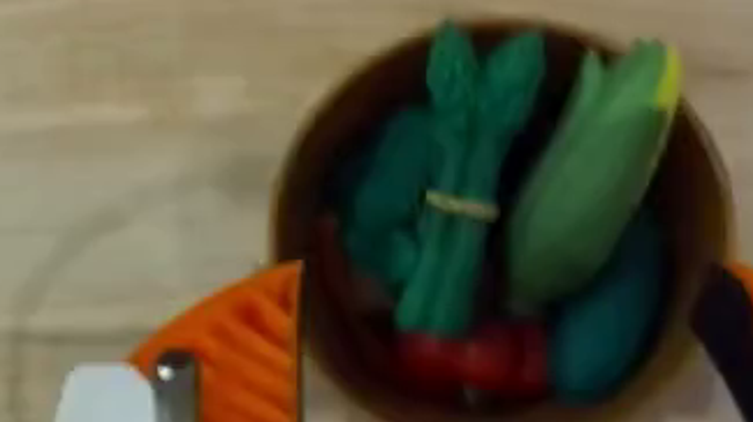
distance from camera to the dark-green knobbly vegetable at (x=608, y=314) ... 29.0 cm
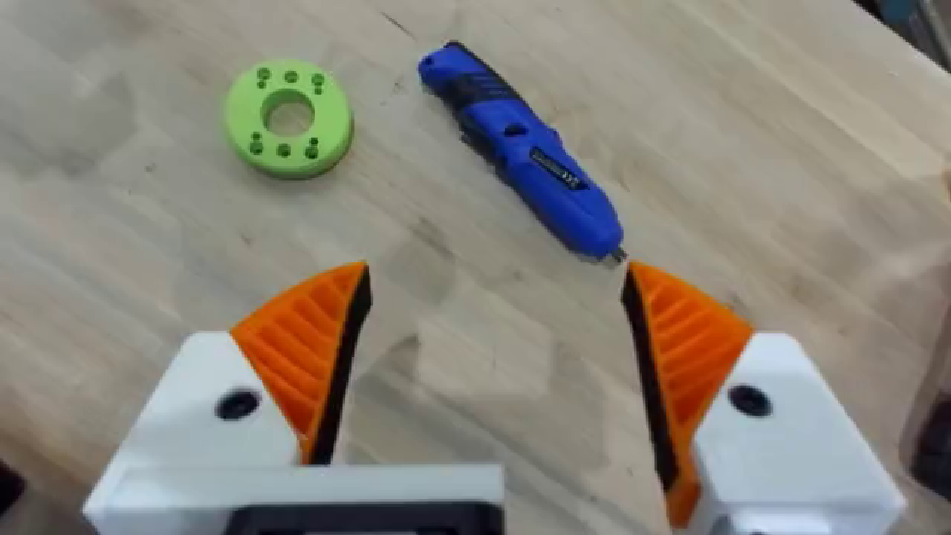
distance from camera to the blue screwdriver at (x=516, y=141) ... 40.1 cm
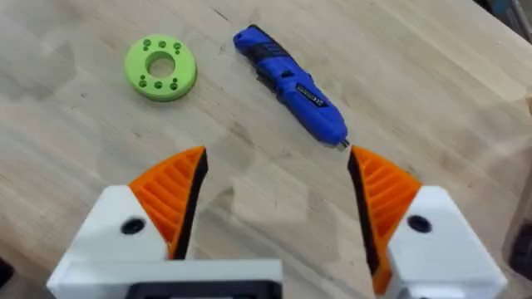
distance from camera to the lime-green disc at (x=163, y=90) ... 39.2 cm
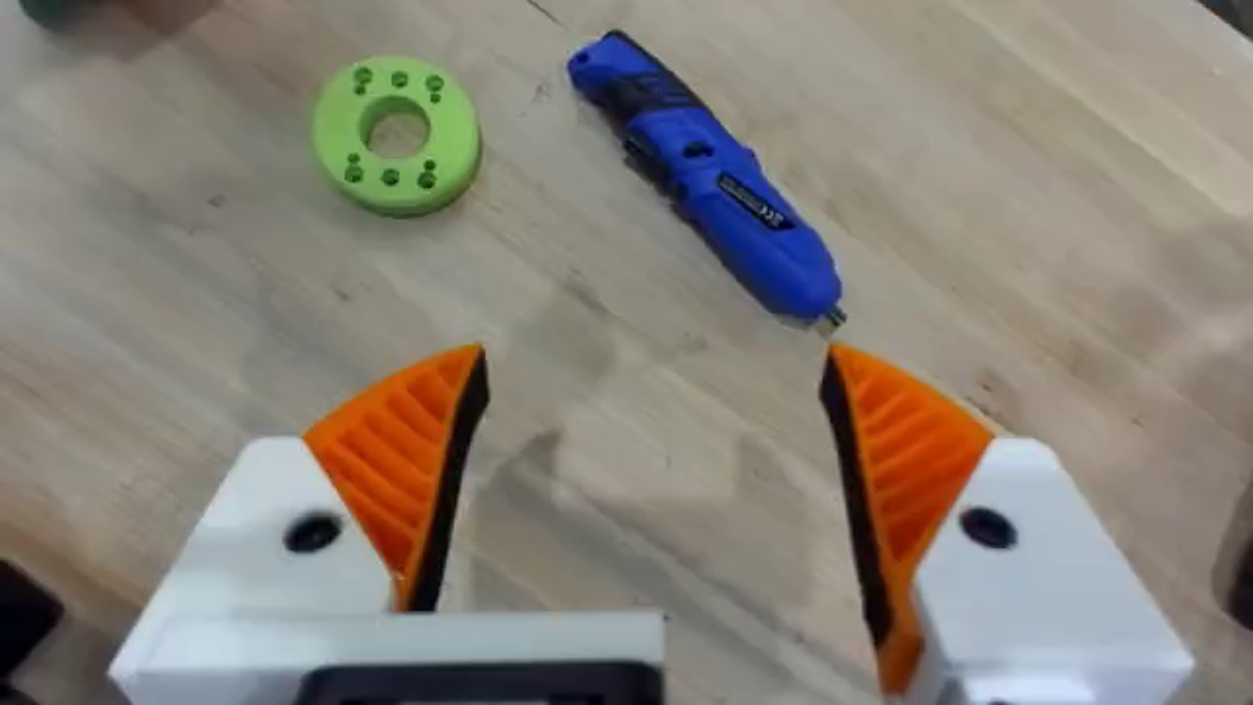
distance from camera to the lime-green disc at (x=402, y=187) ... 38.9 cm
